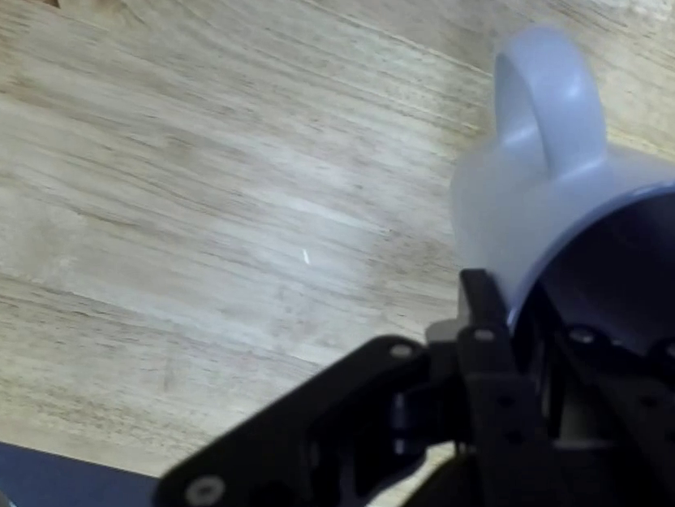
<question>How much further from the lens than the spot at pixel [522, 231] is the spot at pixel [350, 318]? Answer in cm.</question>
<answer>22.1</answer>
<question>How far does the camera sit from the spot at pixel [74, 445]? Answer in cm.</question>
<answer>41.3</answer>
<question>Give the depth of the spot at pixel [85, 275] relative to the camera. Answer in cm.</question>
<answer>36.2</answer>
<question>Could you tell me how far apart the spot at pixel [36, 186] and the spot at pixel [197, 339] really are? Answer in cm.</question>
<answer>12.4</answer>
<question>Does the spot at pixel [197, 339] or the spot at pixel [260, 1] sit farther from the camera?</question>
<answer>spot at pixel [197, 339]</answer>
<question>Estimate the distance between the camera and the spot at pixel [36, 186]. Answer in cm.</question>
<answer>34.1</answer>
